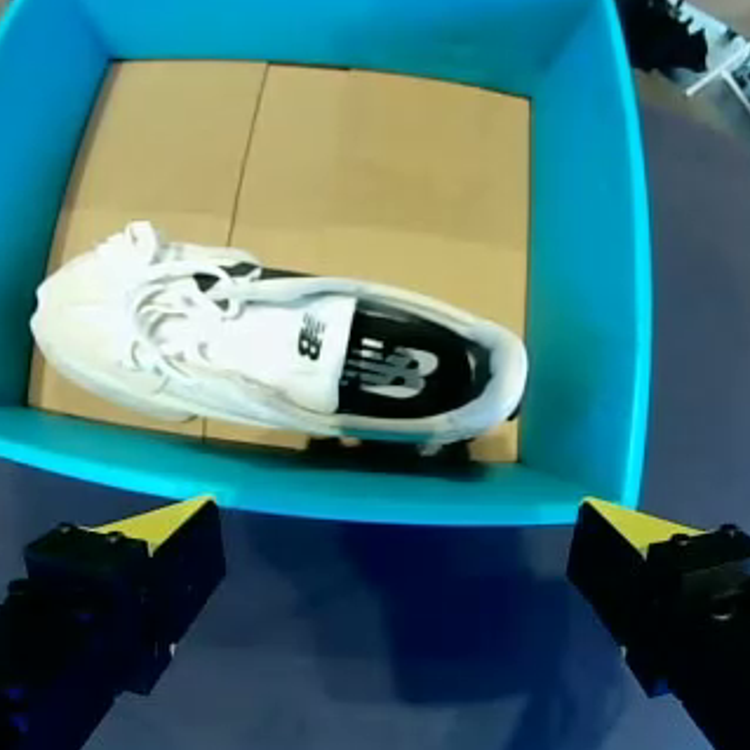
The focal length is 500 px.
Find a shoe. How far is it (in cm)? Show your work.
Pixel: (175, 330)
Opposite edges: (259, 424), (297, 276)
Span in the image = √((297 - 259)² + (424 - 276)²) = 153 px
Real span ≈ 7.0 cm
Distance = focal length · real span / span in the image = 500 · 7.0 / 153 = 22.9 cm
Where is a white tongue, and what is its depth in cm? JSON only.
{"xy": [280, 346], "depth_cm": 21.7}
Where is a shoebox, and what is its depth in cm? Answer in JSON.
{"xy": [410, 17], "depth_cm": 28.7}
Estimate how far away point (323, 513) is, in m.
0.17
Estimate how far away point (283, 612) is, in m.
0.29
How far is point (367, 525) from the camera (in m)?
0.31
